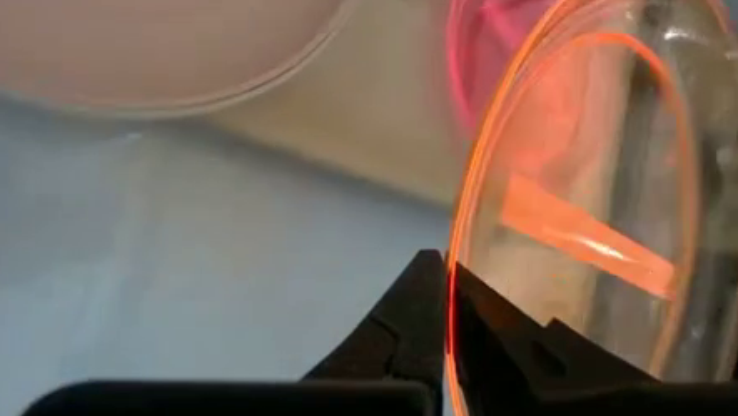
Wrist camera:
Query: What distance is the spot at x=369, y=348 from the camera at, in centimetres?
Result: 6.8 centimetres or so.
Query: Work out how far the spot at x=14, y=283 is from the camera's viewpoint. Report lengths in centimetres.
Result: Its depth is about 21.4 centimetres.
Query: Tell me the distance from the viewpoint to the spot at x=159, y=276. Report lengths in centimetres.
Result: Somewhere near 24.7 centimetres.
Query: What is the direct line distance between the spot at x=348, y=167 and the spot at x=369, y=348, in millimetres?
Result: The distance is about 187 millimetres.
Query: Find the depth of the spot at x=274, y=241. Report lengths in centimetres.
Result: Estimated at 27.9 centimetres.
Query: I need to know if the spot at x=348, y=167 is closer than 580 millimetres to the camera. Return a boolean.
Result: True
